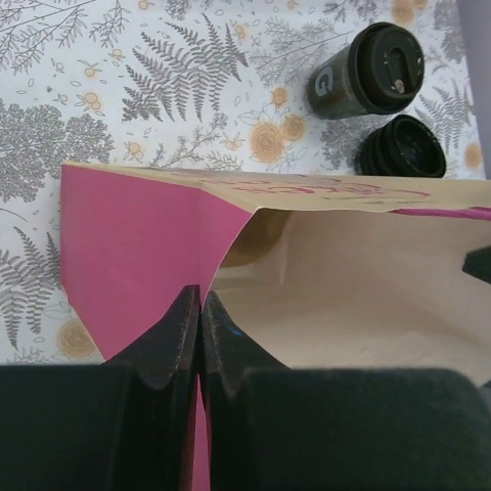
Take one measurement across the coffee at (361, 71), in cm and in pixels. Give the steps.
Physical span ≈ 8.1 cm
Edges: (343, 49), (396, 112)
Span in the image = √((396 - 343)² + (112 - 49)²) = 82 px
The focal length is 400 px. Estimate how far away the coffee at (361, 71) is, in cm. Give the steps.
Distance from the camera = focal length × physical span / span in the image = 400 × 8.1 / 82 = 39.5 cm
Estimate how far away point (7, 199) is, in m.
0.35
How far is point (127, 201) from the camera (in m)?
0.20
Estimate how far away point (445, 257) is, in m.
0.25
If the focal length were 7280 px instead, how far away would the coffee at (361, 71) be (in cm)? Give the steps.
Distance from the camera = focal length × physical span / span in the image = 7280 × 8.1 / 82 = 719.1 cm
